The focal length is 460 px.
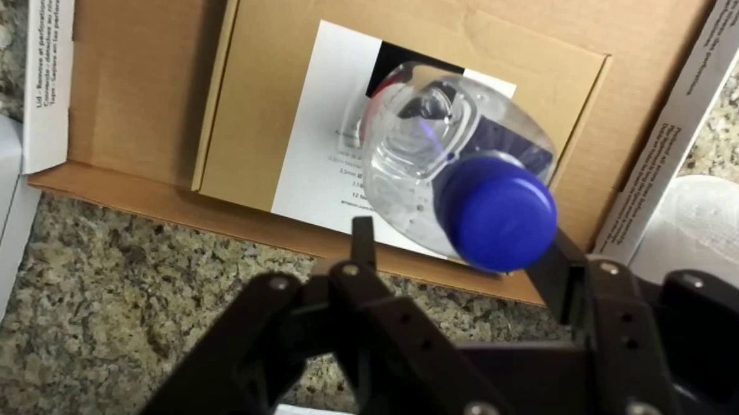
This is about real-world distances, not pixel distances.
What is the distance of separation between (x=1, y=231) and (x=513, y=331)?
38.2 cm

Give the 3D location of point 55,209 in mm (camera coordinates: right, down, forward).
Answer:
(-226, 1, 332)

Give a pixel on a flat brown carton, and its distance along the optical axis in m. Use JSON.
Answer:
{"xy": [261, 100], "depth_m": 0.285}

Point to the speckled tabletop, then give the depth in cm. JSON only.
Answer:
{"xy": [142, 288], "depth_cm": 35.9}

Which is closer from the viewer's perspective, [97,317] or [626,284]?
[626,284]

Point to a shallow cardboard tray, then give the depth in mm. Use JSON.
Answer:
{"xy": [130, 100], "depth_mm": 305}

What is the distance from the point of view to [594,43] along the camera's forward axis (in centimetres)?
30.7

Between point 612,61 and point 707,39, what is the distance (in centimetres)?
5.7

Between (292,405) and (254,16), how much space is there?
0.284m

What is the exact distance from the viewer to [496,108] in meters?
0.164

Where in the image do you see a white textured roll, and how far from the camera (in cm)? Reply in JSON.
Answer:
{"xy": [714, 231], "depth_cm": 28.2}

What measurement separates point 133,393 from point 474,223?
38.6 cm

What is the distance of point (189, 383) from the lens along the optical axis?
3.37 inches

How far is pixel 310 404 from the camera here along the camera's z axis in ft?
1.323

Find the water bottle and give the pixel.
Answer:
(450, 163)

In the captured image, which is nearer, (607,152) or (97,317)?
(607,152)

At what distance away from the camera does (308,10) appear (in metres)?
0.268

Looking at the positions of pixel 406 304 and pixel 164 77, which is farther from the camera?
pixel 164 77

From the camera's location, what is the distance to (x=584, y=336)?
12.5 cm

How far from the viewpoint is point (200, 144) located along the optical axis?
0.955 feet

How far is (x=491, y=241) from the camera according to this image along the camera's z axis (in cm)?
12.4

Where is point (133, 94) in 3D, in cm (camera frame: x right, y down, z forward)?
(-15.5, -7.5, 30.3)
